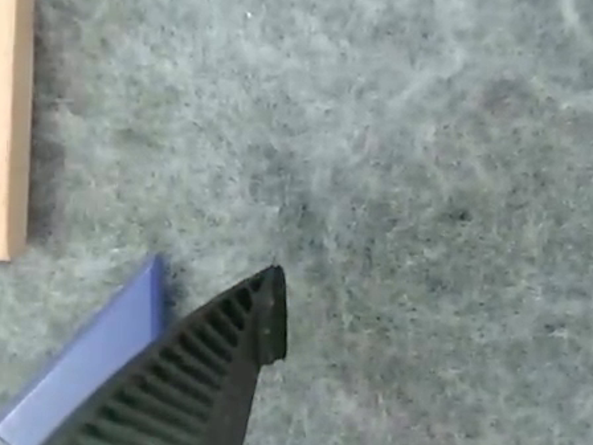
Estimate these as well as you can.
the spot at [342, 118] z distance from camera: 13.5cm
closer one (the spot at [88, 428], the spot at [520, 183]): The spot at [88, 428]
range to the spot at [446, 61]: 13.5cm
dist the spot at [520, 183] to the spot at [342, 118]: 4.4cm
